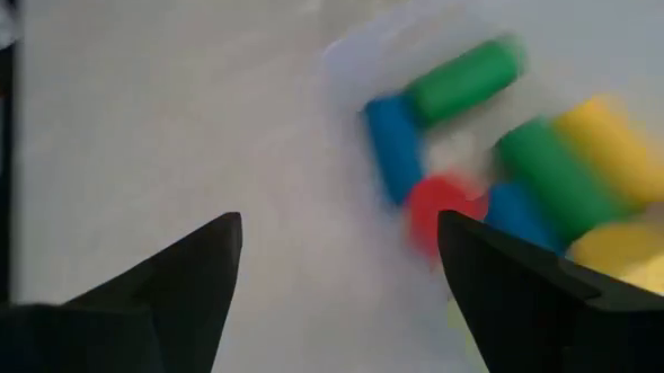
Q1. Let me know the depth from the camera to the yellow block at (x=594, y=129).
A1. Approx. 6.9 inches

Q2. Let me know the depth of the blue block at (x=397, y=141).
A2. Approx. 7.9 inches

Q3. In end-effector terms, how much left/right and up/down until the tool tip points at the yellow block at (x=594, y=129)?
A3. Right by 5.2 inches; up by 0.5 inches

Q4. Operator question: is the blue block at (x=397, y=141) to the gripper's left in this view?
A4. No

